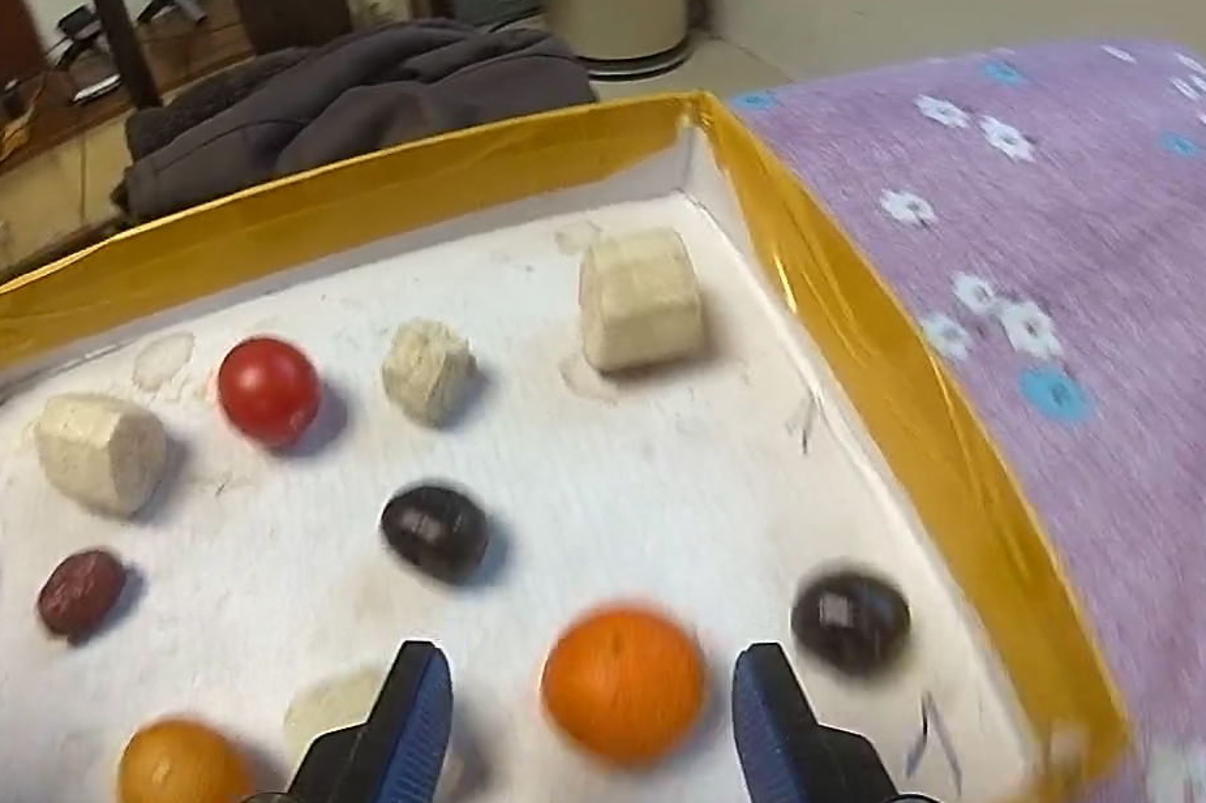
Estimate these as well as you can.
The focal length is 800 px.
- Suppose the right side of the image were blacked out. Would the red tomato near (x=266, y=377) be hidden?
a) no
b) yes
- a) no
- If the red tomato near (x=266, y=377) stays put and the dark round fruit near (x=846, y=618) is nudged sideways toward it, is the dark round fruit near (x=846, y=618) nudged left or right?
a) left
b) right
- a) left
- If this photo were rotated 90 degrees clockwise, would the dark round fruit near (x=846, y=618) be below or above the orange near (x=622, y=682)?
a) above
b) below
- b) below
